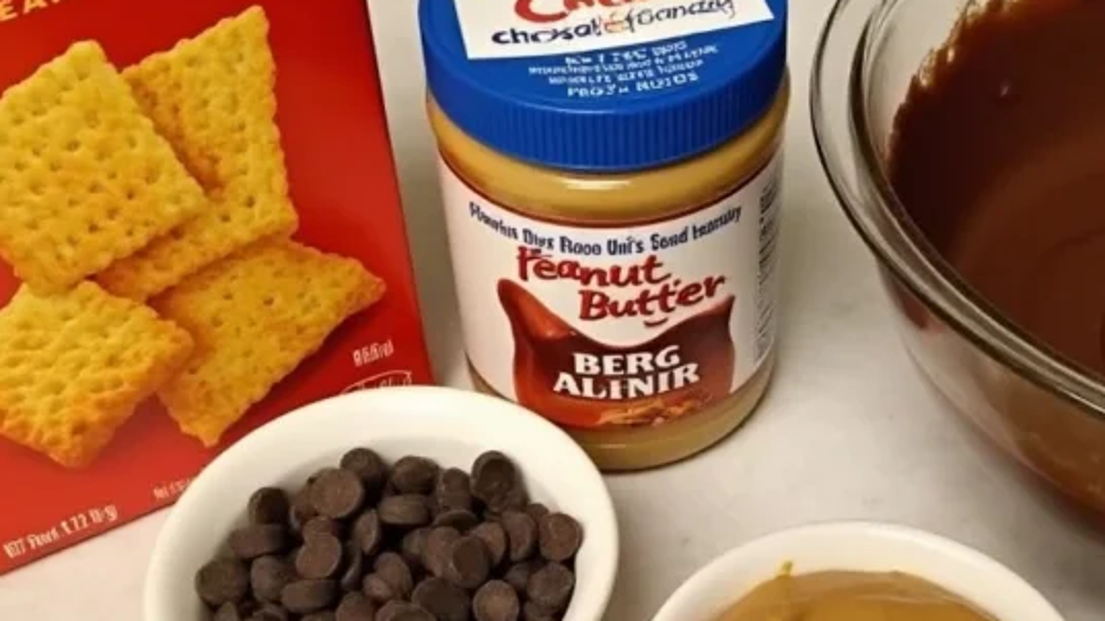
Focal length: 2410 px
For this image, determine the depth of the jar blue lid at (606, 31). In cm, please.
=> Its depth is about 51.7 cm.
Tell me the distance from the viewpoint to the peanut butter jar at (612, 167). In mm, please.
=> About 511 mm from the camera.
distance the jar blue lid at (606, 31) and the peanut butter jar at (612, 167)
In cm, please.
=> Around 3.0 cm.
